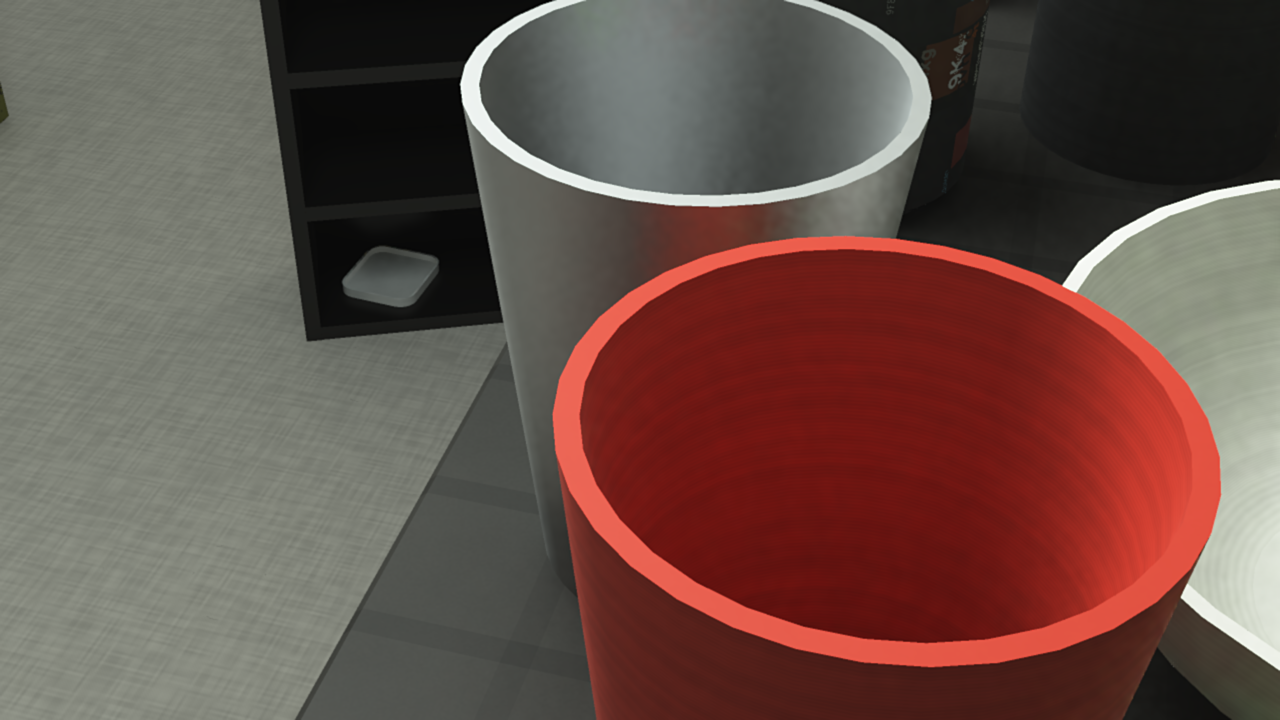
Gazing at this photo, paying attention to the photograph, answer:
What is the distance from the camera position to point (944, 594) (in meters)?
0.234

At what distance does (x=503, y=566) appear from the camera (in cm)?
32.3

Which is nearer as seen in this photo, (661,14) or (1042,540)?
(1042,540)

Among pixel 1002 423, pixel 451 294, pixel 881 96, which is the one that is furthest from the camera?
pixel 451 294

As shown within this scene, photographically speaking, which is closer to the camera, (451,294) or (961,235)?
(961,235)

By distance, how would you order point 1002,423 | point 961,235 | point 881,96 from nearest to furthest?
point 1002,423 < point 881,96 < point 961,235

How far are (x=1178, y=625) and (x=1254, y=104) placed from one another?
22.7 centimetres

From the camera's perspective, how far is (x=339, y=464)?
1.656m

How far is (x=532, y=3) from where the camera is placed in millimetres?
1755

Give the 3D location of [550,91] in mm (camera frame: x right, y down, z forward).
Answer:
(-16, -49, 295)

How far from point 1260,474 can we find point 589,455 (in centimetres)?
20.2

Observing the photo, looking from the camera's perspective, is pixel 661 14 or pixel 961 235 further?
pixel 961 235

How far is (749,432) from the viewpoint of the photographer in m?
0.223

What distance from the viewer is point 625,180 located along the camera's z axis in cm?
31.4

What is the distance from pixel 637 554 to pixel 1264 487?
216mm

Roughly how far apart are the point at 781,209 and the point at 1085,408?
5.8 centimetres

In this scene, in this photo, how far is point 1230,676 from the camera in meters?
0.246

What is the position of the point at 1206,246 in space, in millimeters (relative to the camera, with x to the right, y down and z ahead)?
(119, -24, 339)

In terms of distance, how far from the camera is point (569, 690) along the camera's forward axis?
0.298m

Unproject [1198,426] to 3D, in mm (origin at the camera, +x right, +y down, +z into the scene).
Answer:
(63, 8, 183)

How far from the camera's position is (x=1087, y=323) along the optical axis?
0.200 meters

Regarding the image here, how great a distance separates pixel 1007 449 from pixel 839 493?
0.026 m

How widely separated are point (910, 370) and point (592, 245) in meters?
0.056
